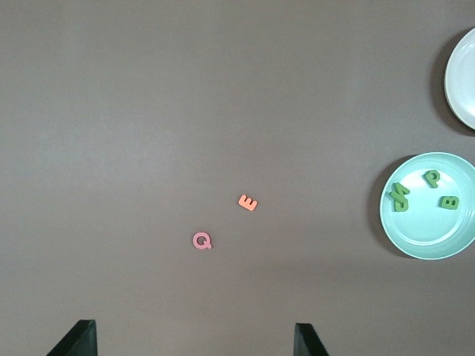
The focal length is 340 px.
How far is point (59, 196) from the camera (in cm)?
64.0
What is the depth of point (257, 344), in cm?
66.3
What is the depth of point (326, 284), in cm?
65.0
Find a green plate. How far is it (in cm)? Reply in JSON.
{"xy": [429, 230], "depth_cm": 63.2}
